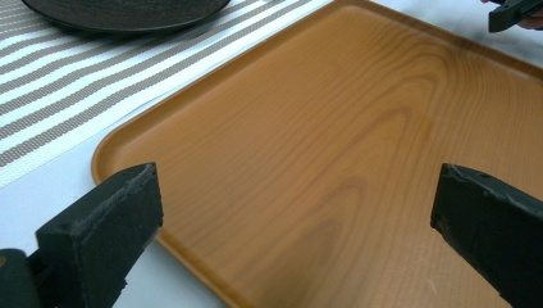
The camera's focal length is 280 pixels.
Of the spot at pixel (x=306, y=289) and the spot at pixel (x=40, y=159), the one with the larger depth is the spot at pixel (x=40, y=159).
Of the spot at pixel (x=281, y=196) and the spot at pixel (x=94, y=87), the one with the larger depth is the spot at pixel (x=94, y=87).
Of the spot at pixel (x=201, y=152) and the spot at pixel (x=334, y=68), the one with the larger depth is the spot at pixel (x=334, y=68).
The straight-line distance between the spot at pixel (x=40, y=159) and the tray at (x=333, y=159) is 19.0 cm.
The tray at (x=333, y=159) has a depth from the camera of 19.5 cm.
